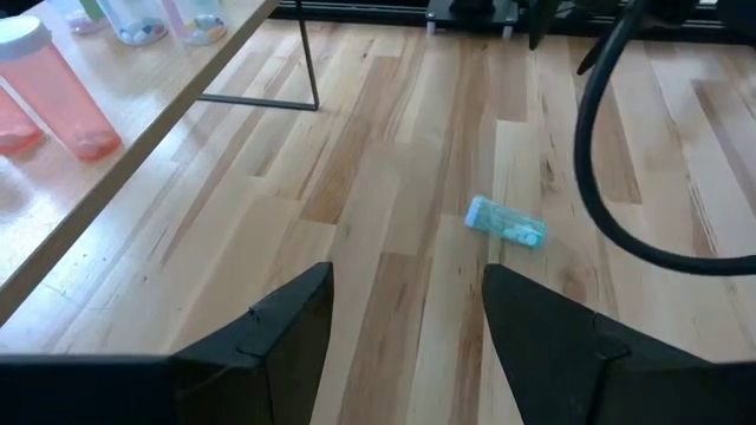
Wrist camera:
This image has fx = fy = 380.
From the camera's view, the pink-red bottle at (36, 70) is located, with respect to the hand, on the left.
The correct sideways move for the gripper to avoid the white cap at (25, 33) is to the right.
